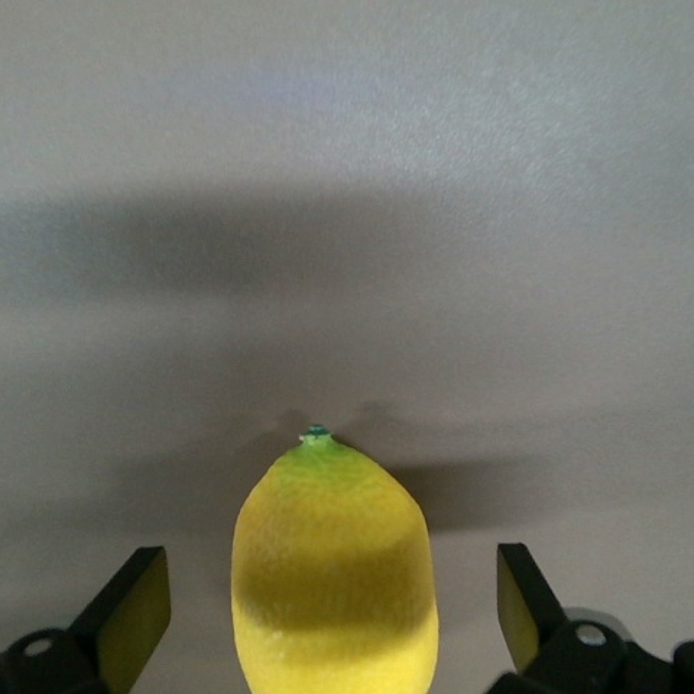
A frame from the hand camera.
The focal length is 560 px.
What's the fingertip-to-target distance if the target is the lemon located at column 336, row 568? (in cm)
Answer: Roughly 2.3 cm.
